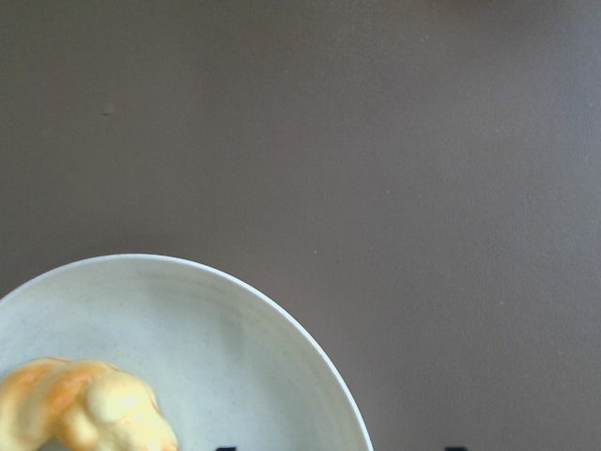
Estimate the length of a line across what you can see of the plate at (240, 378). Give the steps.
Actual span ≈ 15.3 cm
Opposite edges: (19, 286), (365, 427)
Span in pixels = √((365 - 19)² + (427 - 286)²) = 374 px
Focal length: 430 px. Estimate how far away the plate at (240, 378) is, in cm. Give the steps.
Distance from the camera = focal length × actual span / span in pixels = 430 × 15.3 / 374 = 17.6 cm
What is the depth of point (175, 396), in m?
0.191
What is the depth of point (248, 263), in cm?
20.2
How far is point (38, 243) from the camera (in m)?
0.216
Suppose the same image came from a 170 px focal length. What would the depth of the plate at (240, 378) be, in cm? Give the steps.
Distance from the camera = focal length × actual span / span in pixels = 170 × 15.3 / 374 = 7.0 cm
